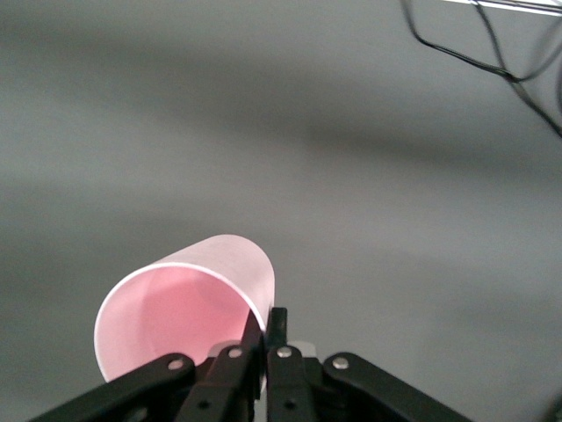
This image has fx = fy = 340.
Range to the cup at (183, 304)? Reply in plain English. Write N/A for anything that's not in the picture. Close to 19.6 centimeters.
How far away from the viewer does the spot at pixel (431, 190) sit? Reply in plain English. Roughly 44.0 centimeters from the viewpoint.
